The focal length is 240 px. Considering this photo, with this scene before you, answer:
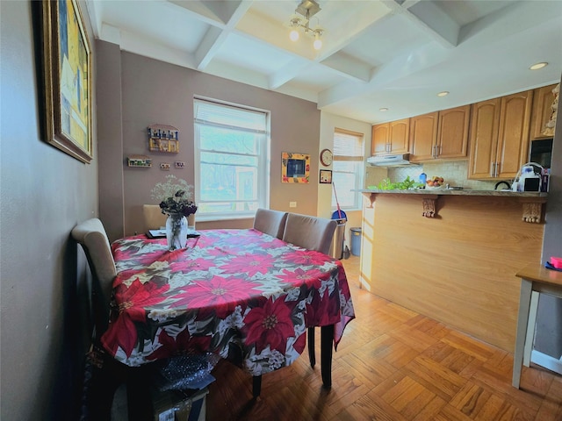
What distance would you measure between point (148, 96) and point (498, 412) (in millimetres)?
3775

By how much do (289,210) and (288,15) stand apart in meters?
2.40

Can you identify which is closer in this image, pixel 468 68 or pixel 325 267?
pixel 325 267

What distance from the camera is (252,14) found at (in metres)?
2.18

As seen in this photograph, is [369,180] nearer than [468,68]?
No

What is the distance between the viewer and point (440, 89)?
3.02 m

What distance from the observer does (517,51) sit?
2150 millimetres

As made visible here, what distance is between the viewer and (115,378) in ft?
4.11

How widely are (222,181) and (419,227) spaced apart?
2.42 m

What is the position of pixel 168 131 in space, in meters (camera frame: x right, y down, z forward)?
(-1.29, -0.91, 2.72)

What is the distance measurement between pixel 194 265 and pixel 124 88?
2.33m

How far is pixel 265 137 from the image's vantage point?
354cm

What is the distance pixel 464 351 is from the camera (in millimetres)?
1768

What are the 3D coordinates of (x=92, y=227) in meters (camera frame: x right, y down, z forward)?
(-0.97, 0.09, 1.23)

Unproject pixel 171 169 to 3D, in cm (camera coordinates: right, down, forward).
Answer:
(-128, -48, 279)

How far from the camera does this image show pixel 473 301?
1945 millimetres

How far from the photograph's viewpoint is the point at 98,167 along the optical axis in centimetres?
234

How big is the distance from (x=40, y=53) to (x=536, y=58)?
3620 millimetres

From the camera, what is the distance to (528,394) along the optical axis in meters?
1.39

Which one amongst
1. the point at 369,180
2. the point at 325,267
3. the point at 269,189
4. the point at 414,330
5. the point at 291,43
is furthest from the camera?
the point at 369,180

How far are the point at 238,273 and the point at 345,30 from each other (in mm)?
2405

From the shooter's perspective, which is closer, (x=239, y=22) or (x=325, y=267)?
(x=325, y=267)

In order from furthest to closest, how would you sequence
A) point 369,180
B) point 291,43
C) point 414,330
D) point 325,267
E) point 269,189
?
point 369,180 → point 269,189 → point 291,43 → point 414,330 → point 325,267
